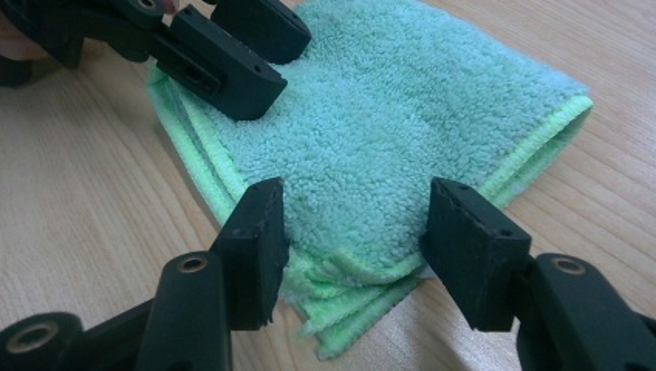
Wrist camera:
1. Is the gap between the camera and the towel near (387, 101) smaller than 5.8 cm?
no
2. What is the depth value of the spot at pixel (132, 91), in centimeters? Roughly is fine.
16 cm
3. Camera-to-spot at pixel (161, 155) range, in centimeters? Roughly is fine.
14 cm
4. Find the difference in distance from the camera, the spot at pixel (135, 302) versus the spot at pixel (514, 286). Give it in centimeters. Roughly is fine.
4 cm
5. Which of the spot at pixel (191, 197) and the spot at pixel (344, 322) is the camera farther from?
the spot at pixel (191, 197)
